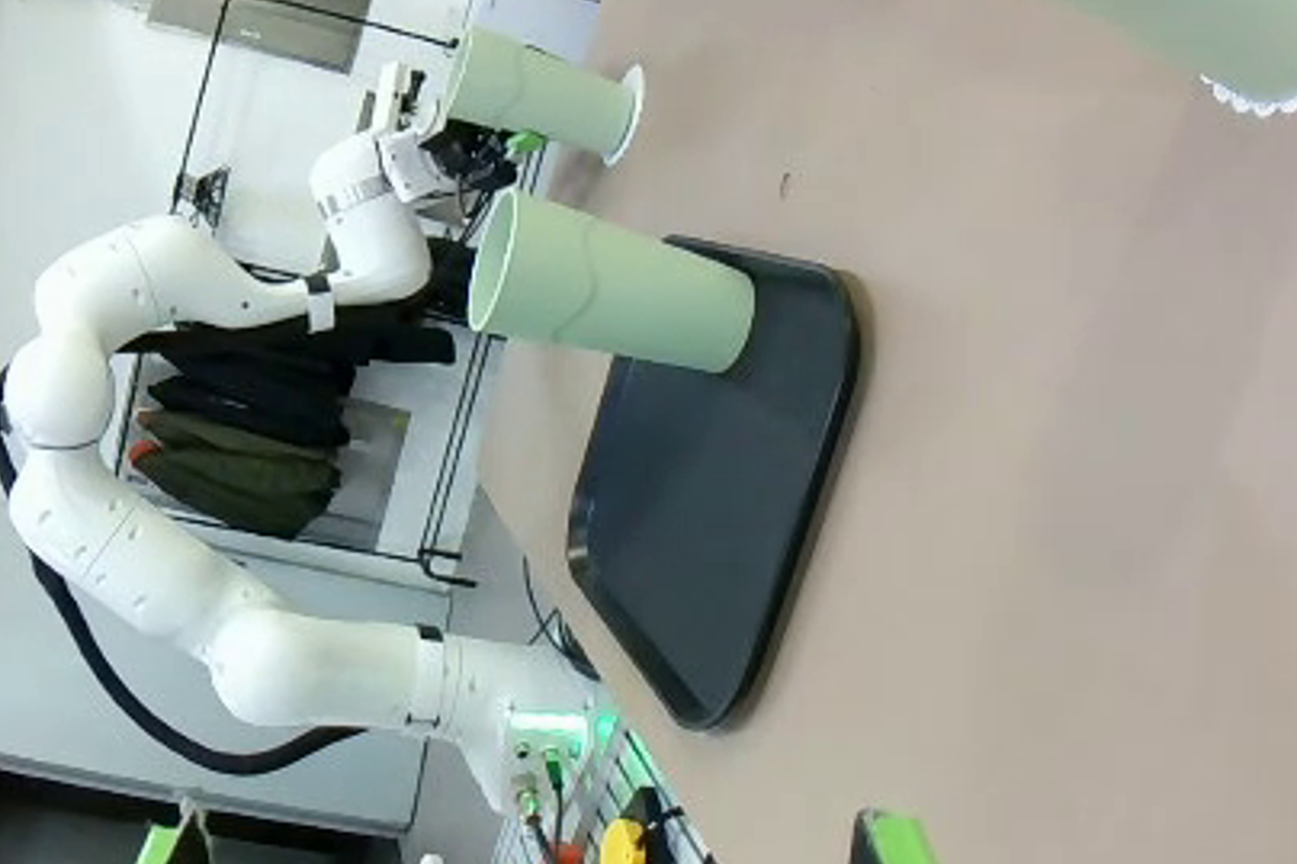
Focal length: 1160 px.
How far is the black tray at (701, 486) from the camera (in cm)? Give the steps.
Physical size: about 26.5 cm
Edges: (646, 674), (769, 255)
Size in pixels = sqrt((769 - 646)^2 + (674 - 255)^2) = 437 px
Distance from the camera = focal length * physical size / size in pixels = 1160 * 26.5 / 437 = 70.3 cm
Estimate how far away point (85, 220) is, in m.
4.157
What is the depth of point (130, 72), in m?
4.036
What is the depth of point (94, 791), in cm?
470.4
